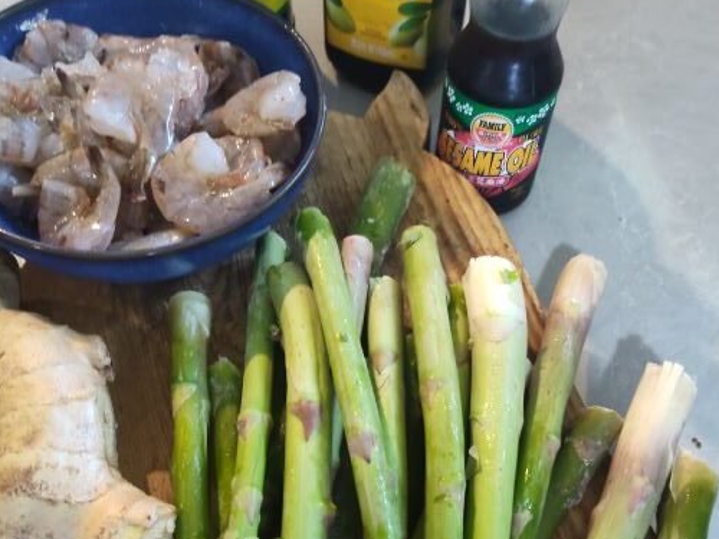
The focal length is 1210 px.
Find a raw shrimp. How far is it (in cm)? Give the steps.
Pixel: (213, 181)
Endpoints: (154, 196), (282, 166)
Apparent span = sqrt((282 - 154)**2 + (196 - 166)**2) = 131 px
True span ~ 4.2 cm
Depth = focal length * true span / apparent span = 1210 * 4.2 / 131 = 38.8 cm
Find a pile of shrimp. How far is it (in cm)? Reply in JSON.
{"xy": [130, 134], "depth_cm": 39.5}
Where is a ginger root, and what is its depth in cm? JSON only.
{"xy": [62, 463], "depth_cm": 35.8}
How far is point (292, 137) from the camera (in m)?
0.40
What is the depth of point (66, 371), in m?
0.37
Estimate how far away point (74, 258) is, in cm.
36.7
